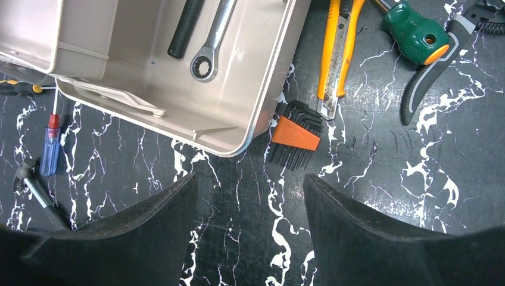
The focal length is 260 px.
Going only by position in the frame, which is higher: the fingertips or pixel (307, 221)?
The fingertips are higher in the frame.
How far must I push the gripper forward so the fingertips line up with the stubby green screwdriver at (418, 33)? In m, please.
About 0.132m, forward only.
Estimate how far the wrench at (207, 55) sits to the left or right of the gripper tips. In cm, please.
For the wrench at (207, 55): 4.4cm to the left.
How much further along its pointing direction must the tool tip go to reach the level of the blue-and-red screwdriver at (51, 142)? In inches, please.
The blue-and-red screwdriver at (51, 142): 7.2in.
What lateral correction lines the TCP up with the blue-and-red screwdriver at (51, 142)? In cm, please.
Just about 30.6cm to the left.
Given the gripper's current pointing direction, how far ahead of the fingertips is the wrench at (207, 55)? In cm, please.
Roughly 19.7cm.
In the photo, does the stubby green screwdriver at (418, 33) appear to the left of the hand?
No
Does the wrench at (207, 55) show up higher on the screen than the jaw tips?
Yes.
